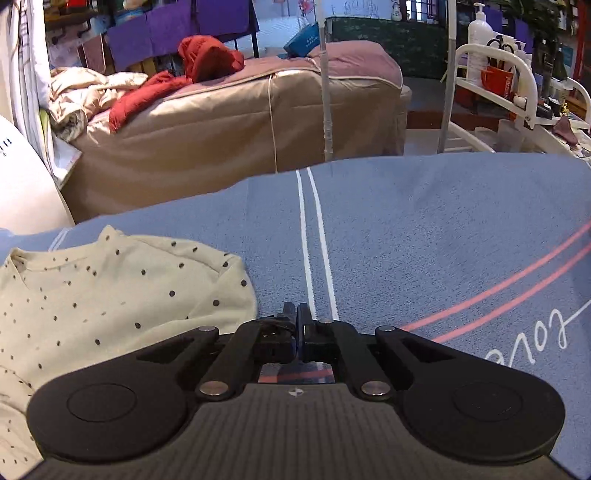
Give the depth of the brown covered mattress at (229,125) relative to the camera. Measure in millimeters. 808 mm
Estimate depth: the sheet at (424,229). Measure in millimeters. 190 mm
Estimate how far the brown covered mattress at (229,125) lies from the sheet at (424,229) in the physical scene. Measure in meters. 0.78 m
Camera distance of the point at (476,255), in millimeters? 160 mm
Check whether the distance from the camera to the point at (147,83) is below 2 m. yep
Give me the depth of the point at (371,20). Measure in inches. 92 in
